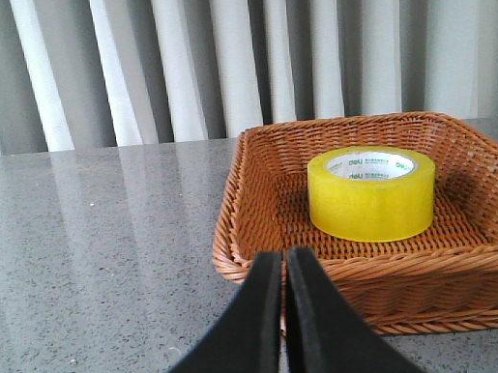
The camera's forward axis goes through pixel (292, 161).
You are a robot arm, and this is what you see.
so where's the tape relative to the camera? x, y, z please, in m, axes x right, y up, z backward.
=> 0.062, -0.024, -0.376
